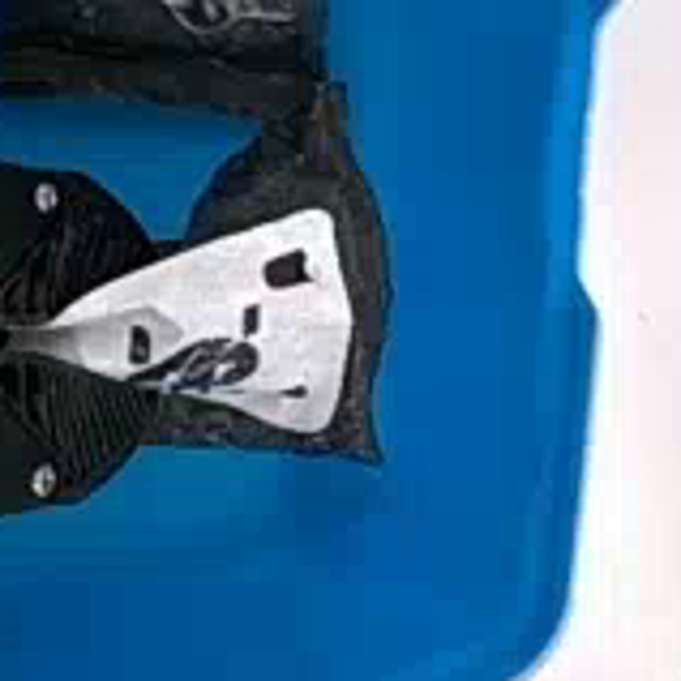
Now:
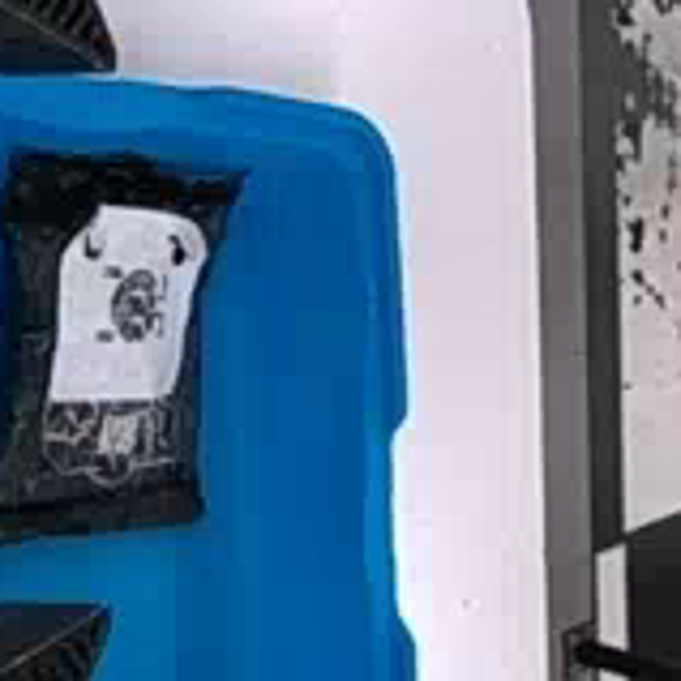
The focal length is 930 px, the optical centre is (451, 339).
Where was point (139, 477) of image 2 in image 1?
[241, 33]
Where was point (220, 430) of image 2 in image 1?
[357, 13]
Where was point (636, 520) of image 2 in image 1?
out of view
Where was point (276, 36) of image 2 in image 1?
out of view
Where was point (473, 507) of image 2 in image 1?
[665, 195]
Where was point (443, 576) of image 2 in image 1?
[619, 274]
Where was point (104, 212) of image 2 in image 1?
out of view
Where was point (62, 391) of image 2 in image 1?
out of view
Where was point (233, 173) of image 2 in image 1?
out of view
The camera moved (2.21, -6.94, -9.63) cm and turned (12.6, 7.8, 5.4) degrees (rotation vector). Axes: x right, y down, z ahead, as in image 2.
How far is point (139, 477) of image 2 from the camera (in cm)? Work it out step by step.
Match in image 1: (241, 33)
Lens distortion: small
Without the rotation = (241, 33) rotated by (-12.6, -7.8, -5.4) degrees = (97, 266)
Shift in y = 266 - 477 = -211 px
Pixels from centre = 266 - 339 = -73 px
Depth = (focal length * move down - pixels from centre * move ahead) / shift = (930 * (-6.94) - (-73) * (-9.63)) / (-211) = (-6454.2 - 702.99) / (-211) = -7157.19 / (-211) = 33.9 cm
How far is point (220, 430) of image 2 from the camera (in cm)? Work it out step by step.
Match in image 1: (357, 13)
Lens distortion: small
Without the rotation = (357, 13) rotated by (-12.6, -7.8, -5.4) degrees = (214, 240)
Shift in y = 240 - 430 = -190 px
Pixels from centre = 240 - 339 = -99 px
Depth = (focal length * move down - pixels from centre * move ahead) / shift = (930 * (-6.94) - (-99) * (-9.63)) / (-190) = (-6454.2 - 953.37) / (-190) = -7407.57 / (-190) = 39.0 cm
